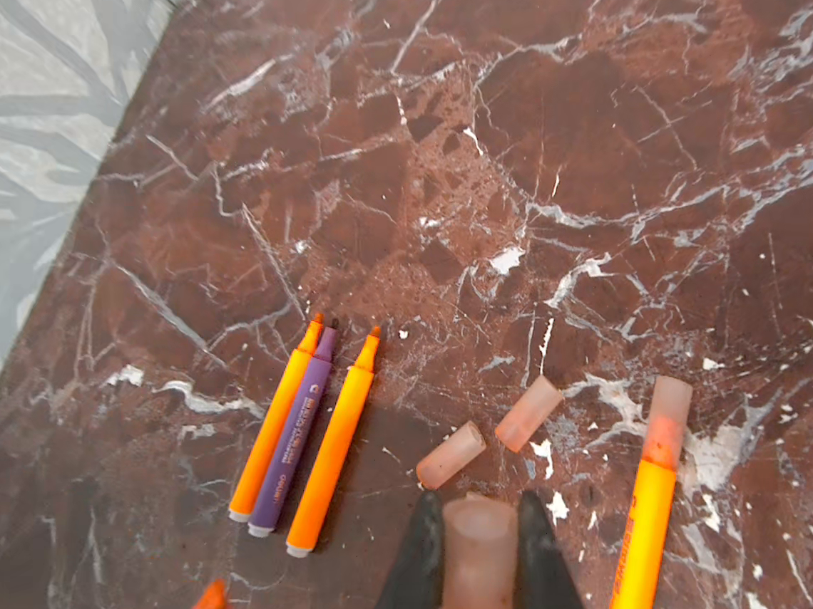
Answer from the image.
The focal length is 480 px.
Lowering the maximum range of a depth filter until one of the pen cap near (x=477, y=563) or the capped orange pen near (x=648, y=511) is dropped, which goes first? the capped orange pen
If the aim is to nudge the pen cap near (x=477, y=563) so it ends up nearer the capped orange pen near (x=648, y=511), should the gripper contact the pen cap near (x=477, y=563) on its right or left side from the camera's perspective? left
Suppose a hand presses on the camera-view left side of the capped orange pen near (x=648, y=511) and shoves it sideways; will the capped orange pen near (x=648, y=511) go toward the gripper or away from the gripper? away from the gripper
